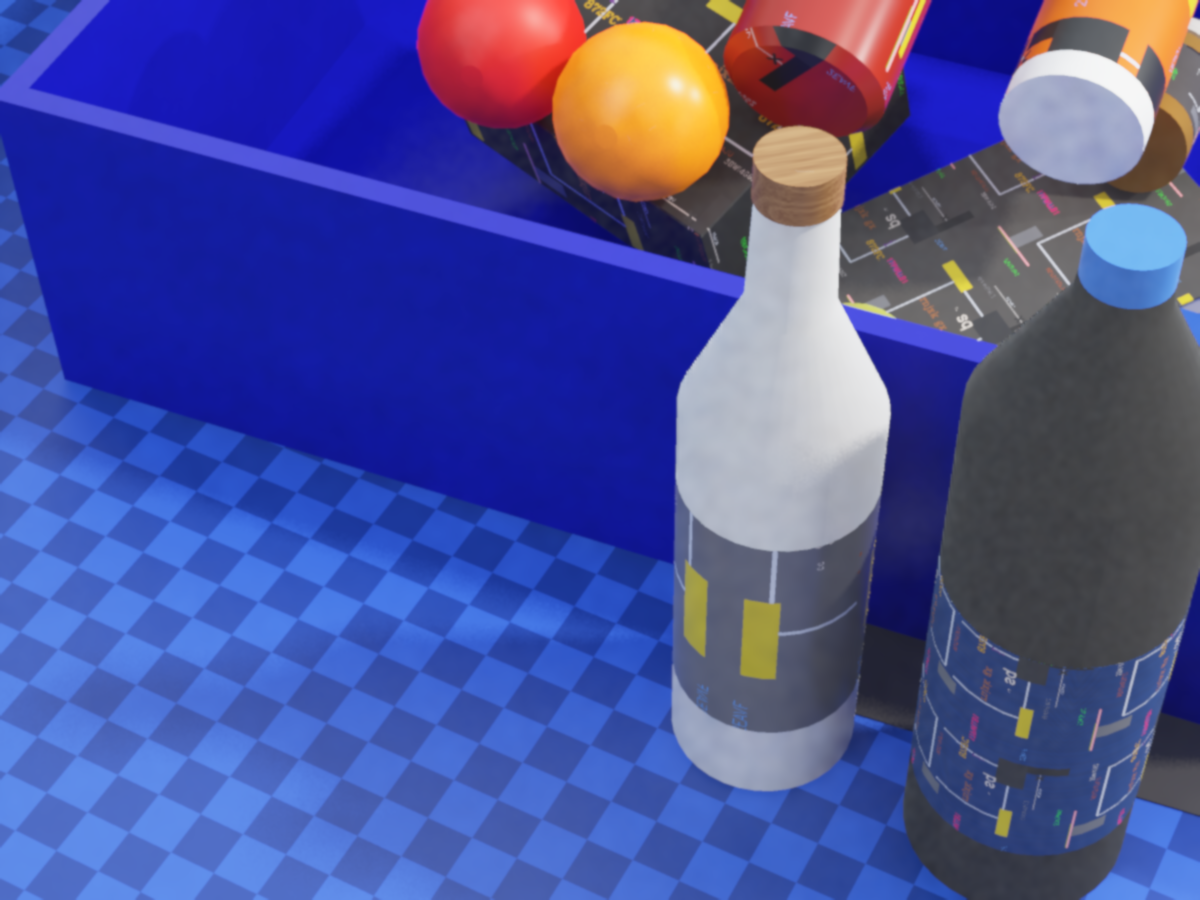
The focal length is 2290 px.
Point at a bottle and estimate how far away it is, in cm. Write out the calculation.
Position in the image: (777, 494)
Edge pixels: (677, 456), (883, 461)
Size in pixels = sqrt((883 - 677)^2 + (461 - 456)^2) = 206 px
True size ≈ 7.3 cm
Depth = focal length * true size / size in pixels = 2290 * 7.3 / 206 = 81.2 cm
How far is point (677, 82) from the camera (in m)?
0.98
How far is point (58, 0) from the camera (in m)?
1.30
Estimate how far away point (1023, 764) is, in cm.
82.0
